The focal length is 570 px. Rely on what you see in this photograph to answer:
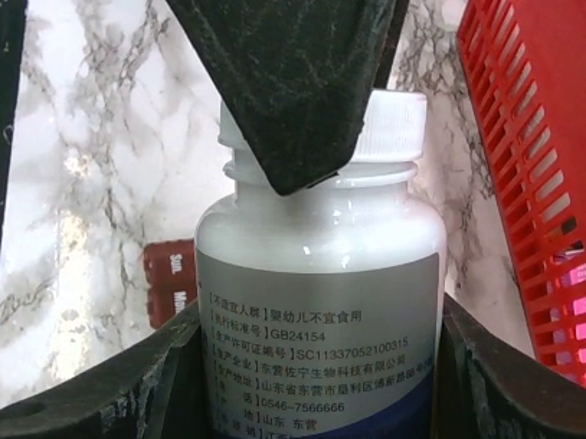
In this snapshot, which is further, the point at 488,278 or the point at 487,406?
the point at 488,278

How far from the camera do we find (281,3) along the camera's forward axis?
0.077 metres

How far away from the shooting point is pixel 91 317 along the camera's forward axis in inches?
15.01

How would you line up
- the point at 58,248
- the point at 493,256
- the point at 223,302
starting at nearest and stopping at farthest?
1. the point at 223,302
2. the point at 58,248
3. the point at 493,256

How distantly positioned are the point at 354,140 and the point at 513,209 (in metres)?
0.352

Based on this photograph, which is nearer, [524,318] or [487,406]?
[487,406]

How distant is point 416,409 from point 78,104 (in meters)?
0.392

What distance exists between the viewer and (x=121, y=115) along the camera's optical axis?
43.3cm

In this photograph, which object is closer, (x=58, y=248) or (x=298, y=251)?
(x=298, y=251)

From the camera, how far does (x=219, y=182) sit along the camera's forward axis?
422mm

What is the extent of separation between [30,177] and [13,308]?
0.092m

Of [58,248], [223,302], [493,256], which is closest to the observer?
[223,302]

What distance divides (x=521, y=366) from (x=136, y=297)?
0.332 m

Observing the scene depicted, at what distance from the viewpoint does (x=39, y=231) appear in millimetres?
397

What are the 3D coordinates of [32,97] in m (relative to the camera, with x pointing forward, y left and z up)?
(0.431, 0.188, 0.089)

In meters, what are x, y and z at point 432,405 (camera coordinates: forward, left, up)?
(0.113, -0.029, -0.038)

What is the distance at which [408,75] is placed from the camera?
0.473 meters

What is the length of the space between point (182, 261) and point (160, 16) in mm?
213

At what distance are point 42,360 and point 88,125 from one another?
16.8 cm

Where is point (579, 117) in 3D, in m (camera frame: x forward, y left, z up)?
(0.302, -0.160, 0.057)

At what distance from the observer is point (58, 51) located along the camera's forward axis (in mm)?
446

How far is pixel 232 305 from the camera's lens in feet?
0.327

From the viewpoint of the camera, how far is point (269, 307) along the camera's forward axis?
0.095m
